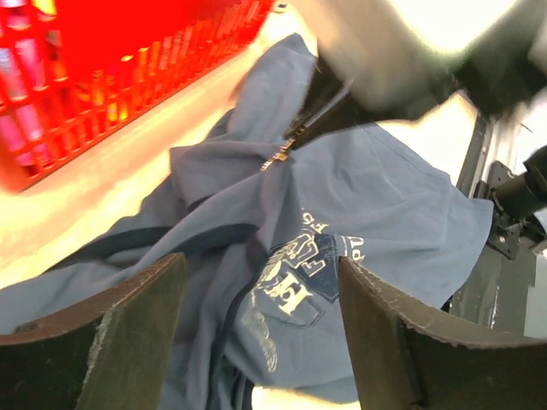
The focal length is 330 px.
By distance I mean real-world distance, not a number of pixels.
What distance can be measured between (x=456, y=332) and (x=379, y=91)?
90 mm

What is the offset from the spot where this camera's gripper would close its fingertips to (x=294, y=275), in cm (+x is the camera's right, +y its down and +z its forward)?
(2.4, 4.5, 19.5)

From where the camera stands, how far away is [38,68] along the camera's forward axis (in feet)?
0.674

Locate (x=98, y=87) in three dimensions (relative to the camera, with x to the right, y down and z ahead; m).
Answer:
(-0.146, -0.097, 0.267)

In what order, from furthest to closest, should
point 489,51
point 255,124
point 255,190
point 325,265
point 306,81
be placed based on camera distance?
1. point 306,81
2. point 255,124
3. point 325,265
4. point 255,190
5. point 489,51

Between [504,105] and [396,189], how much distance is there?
379 mm

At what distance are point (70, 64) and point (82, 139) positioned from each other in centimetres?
9.6

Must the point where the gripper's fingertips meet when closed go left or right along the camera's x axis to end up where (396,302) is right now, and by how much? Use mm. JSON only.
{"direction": "right", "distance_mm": 41}

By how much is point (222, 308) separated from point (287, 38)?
451 millimetres

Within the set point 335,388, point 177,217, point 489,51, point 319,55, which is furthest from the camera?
point 177,217

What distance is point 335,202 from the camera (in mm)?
415

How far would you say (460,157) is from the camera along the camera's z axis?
0.590 m

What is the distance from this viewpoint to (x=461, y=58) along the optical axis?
103mm

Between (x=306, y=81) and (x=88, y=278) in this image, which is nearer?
(x=88, y=278)

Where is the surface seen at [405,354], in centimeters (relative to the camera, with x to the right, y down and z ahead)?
(2.8, 3.3, 7.4)

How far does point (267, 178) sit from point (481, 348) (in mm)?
180

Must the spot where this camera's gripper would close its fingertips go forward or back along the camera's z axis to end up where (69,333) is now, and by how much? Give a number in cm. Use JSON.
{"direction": "back", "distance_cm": 8.2}

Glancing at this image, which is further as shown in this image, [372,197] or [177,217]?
[372,197]

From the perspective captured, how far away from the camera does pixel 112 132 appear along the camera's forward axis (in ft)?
1.138

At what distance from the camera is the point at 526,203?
501 mm

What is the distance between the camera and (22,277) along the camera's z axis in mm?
266

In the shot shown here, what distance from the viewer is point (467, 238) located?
46.4cm

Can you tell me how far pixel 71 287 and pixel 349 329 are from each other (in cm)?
22.1

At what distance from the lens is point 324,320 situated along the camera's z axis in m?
0.319

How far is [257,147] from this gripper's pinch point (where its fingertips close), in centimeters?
13.3

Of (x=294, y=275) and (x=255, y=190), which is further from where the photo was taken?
(x=294, y=275)

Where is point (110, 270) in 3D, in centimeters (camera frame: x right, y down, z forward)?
(-13.6, 5.0, 26.6)
